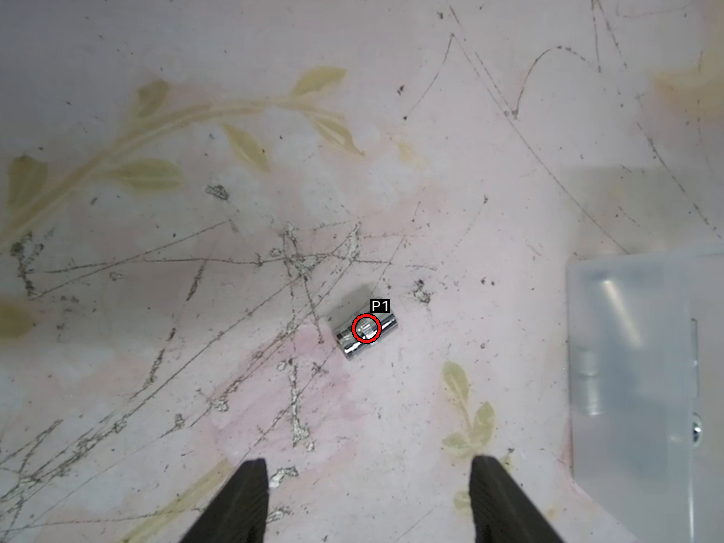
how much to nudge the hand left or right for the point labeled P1 1 millimeter left
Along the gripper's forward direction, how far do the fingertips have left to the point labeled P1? Approximately 82 millimeters
